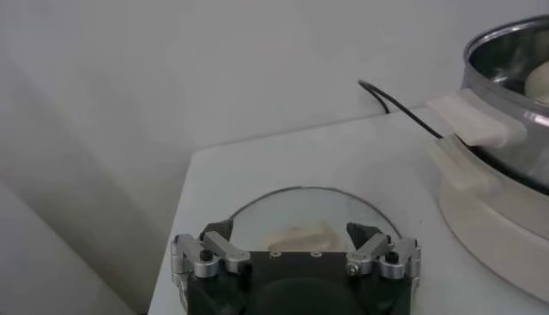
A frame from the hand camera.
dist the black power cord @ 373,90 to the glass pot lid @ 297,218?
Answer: 29.7 centimetres.
